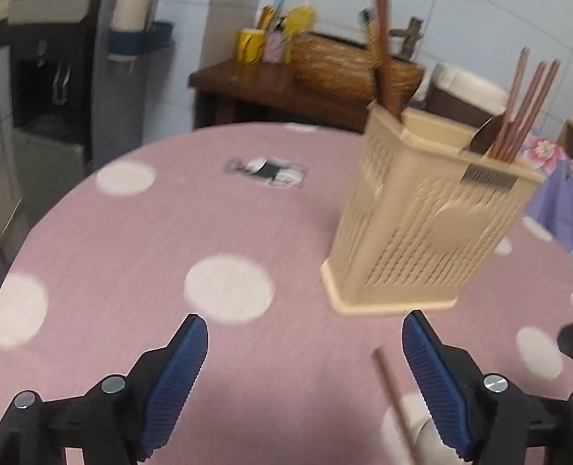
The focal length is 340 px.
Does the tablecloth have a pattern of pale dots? Yes, it is covered with large pale dots.
What's the straight distance from the point @ <304, 80> over to the point @ <194, 212>? Around 24.7 inches.
Say whether the surface at <328, 1> sits closer to the lens than the point @ <304, 80> does. Return a boolean. False
Quick one: the point @ <194, 212> nearer the lens than the cream perforated utensil holder @ <425, 217>? Return a boolean. False
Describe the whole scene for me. A cream slotted holder with thin brown sticks in it stands on a pinkish tablecloth with pale dots. Dark gripper fingers reach in from the bottom of the view, and another thin brown stick is near the right one. Behind the table are a dark wooden surface with a woven basket and a pale tiled wall.
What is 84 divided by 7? 12
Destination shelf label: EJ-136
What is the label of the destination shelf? EJ-136
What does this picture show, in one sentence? It shows a robot gripper over a dotted pink tablecloth, with a cream container holding brown sticks in front of it.
